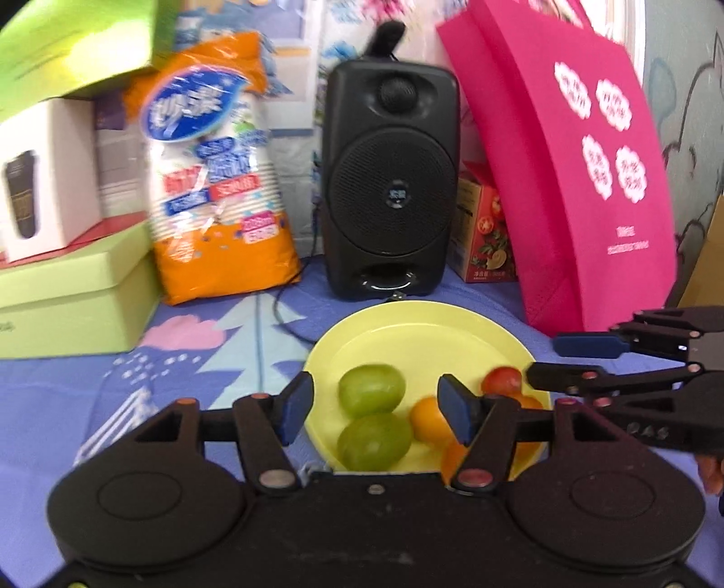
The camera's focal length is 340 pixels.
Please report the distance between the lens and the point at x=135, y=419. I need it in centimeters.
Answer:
It's roughly 20.4 cm from the lens.
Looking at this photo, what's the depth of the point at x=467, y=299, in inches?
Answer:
Depth: 14.8 in.
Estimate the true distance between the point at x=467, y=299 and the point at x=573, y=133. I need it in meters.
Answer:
Around 0.230 m.
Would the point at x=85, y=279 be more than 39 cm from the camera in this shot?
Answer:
Nope
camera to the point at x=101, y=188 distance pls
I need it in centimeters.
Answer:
Maybe 31.5 cm.
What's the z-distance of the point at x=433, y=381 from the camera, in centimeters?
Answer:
That's 27.2 cm.
